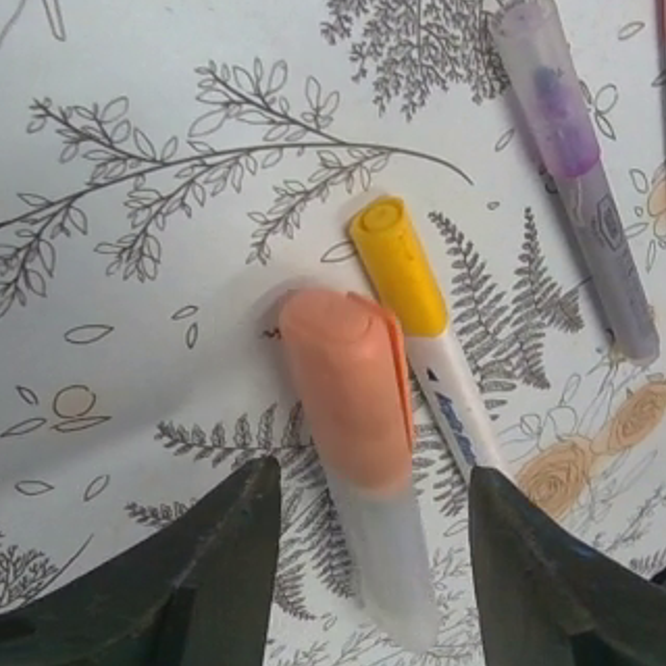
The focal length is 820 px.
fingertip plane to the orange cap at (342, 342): 22 millimeters
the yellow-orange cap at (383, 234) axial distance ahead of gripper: 42 millimeters
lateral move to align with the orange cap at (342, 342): Left 6 millimeters
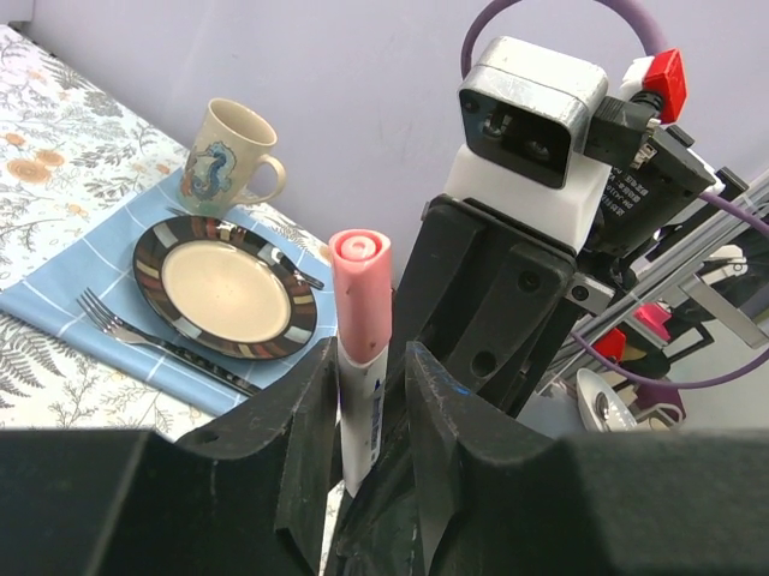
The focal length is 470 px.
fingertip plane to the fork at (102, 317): 182 millimeters
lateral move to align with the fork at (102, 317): Left 259 millimeters
